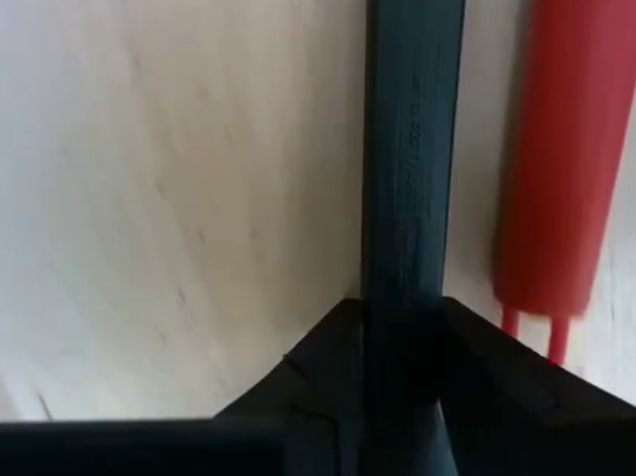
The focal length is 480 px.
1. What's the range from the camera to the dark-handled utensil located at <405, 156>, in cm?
Around 8.8cm.
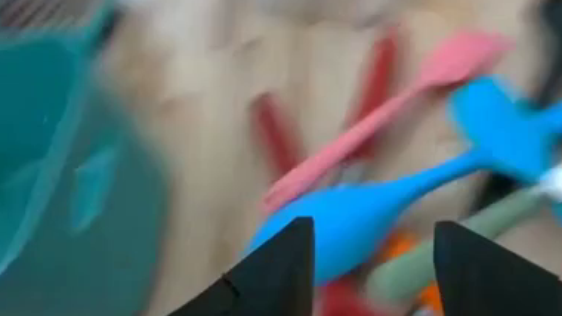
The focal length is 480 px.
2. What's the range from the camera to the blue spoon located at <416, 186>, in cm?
Around 26.9cm.
